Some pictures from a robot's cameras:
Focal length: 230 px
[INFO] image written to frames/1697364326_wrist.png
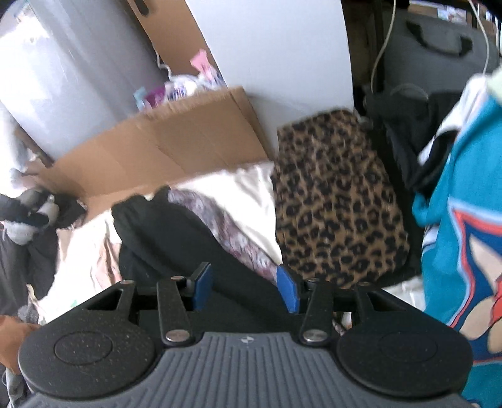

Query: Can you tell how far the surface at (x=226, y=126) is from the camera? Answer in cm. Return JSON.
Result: {"result_cm": 43.7}
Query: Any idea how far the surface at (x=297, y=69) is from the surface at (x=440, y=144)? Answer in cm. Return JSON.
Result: {"result_cm": 27.2}
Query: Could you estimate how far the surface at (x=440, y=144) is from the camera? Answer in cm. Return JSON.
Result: {"result_cm": 21.6}
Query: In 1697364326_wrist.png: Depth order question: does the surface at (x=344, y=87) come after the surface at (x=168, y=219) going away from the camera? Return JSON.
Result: {"result": false}
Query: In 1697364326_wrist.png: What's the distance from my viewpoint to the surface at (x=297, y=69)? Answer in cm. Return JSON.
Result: {"result_cm": 35.5}
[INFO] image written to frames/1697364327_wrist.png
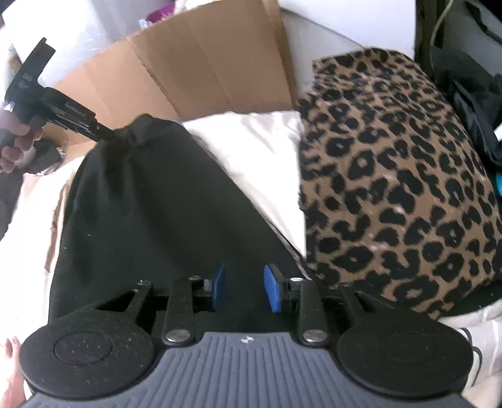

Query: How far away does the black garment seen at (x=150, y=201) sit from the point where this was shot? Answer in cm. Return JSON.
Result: {"result_cm": 26.8}
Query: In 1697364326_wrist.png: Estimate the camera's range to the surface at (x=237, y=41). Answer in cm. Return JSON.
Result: {"result_cm": 31.5}
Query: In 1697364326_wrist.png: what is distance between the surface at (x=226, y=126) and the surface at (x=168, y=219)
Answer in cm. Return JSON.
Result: {"result_cm": 23.7}
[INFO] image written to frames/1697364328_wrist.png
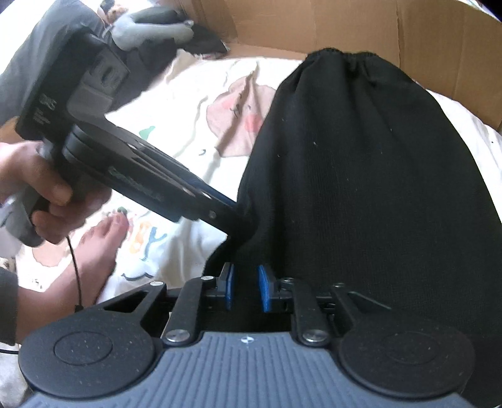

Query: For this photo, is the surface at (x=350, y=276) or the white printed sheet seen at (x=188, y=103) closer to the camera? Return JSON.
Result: {"result": "surface at (x=350, y=276)"}
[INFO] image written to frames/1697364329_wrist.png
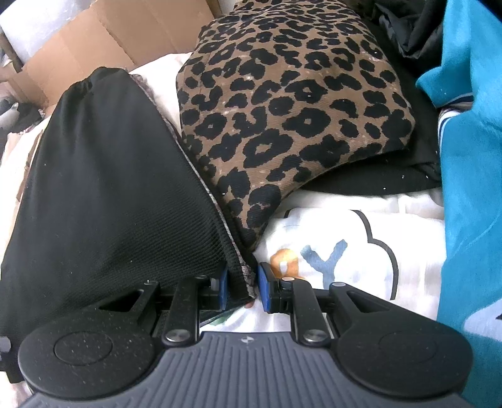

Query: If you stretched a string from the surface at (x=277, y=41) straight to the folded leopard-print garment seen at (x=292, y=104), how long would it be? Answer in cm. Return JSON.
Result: {"result_cm": 7.7}
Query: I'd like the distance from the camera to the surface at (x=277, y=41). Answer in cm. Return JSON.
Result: {"result_cm": 16.1}
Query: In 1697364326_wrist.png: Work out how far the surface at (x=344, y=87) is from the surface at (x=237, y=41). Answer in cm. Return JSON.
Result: {"result_cm": 21.7}
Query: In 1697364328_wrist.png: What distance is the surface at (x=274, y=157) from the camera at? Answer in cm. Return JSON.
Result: {"result_cm": 25.2}
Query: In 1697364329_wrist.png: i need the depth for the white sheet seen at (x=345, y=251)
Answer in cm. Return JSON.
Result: {"result_cm": 14.5}
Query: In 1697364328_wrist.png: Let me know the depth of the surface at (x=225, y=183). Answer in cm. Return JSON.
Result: {"result_cm": 28.2}
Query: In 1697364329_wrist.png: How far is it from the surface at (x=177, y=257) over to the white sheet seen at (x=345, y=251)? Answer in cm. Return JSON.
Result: {"result_cm": 10.9}
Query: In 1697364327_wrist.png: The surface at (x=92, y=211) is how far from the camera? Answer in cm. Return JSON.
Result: {"result_cm": 28.3}
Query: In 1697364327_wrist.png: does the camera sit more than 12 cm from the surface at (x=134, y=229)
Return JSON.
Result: {"result": true}
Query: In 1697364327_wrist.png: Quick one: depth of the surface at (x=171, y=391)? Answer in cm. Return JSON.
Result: {"result_cm": 3.8}
